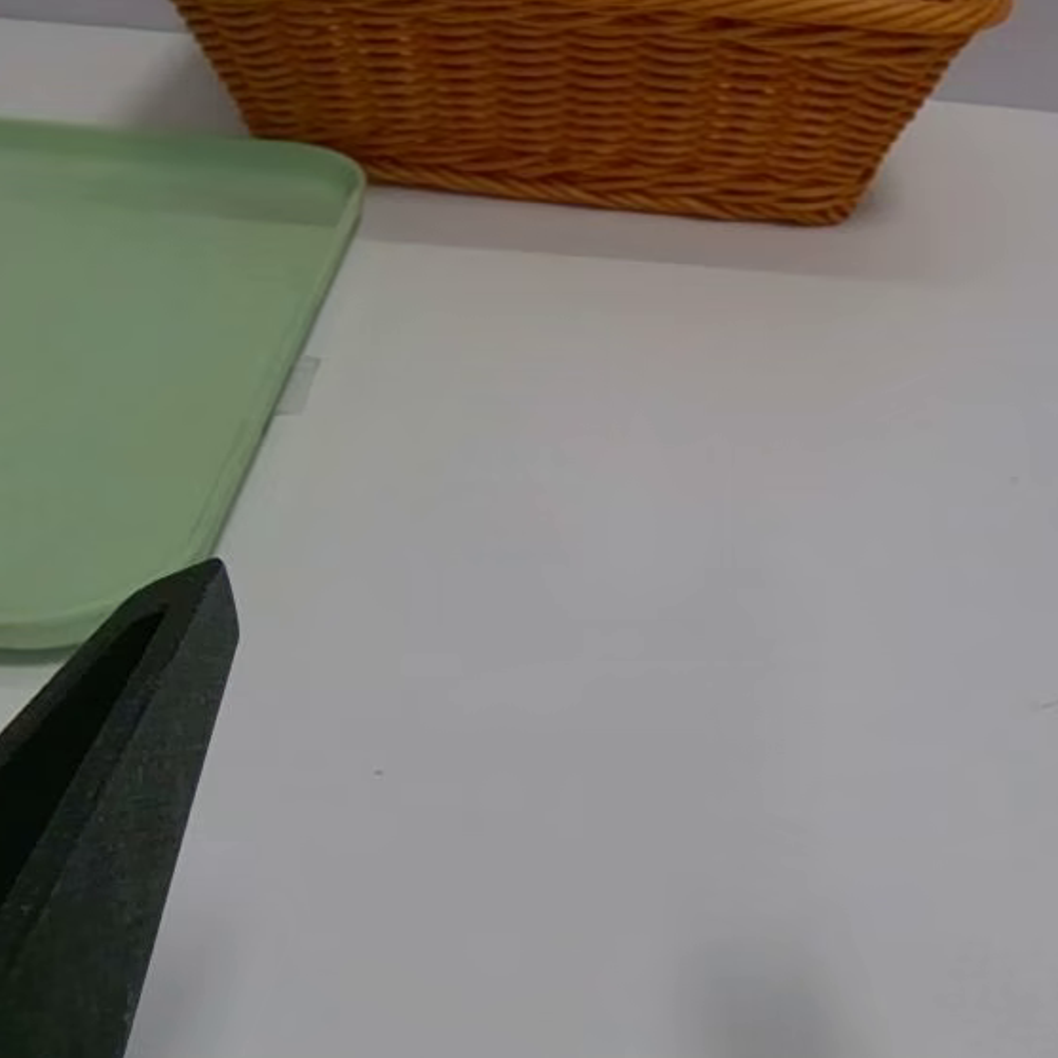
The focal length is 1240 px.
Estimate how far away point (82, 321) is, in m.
0.363
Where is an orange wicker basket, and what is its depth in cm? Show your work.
Position in the image: (654, 86)
Edges: (230, 92), (927, 92)
Size in the image = 927 − 230 = 697 px
Real size ≈ 24.1 cm
Depth = focal length × real size / size in the image = 1240 × 24.1 / 697 = 42.9 cm
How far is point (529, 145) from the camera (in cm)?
43.7
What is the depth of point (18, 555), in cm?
28.4
